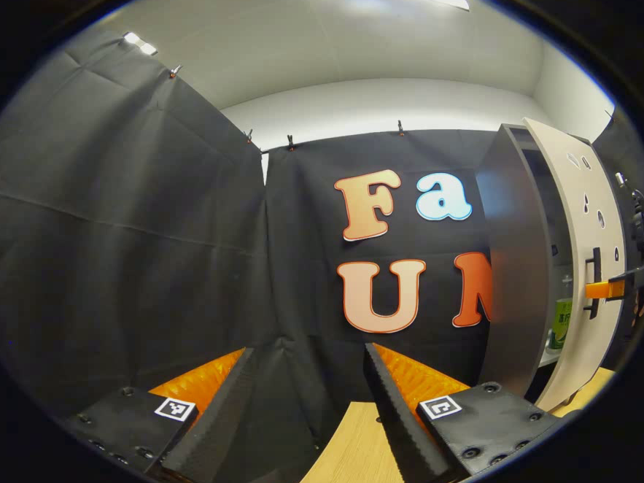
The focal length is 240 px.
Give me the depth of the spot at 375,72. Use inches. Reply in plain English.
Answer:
The camera sees the spot at 375,72 at a depth of 66.1 inches.
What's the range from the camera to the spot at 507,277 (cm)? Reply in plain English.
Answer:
The spot at 507,277 lies at roughly 49.1 centimetres from the camera.
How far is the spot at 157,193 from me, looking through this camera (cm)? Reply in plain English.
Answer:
Looking through the camera, the spot at 157,193 is about 47.3 centimetres away.
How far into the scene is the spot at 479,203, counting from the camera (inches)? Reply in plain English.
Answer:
Looking through the camera, the spot at 479,203 is about 31.2 inches away.
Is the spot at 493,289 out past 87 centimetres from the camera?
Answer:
no
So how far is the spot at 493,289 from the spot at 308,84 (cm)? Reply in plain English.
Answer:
The vector from the spot at 493,289 to the spot at 308,84 has a length of 247.8 centimetres.
